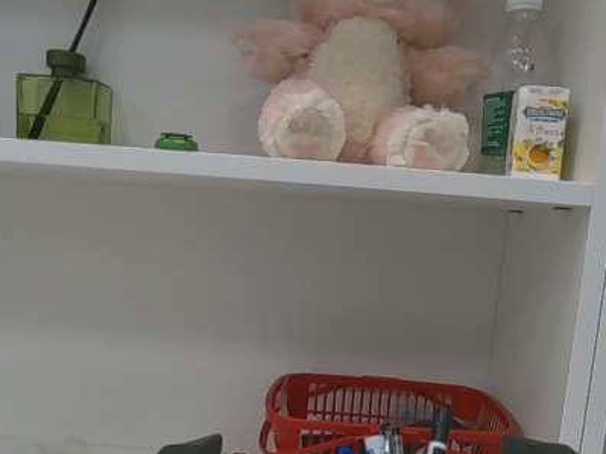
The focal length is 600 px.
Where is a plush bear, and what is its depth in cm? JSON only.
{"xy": [371, 79], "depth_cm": 56.0}
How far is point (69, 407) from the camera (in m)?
0.74
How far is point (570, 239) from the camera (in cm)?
50.4
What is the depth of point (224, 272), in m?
0.71
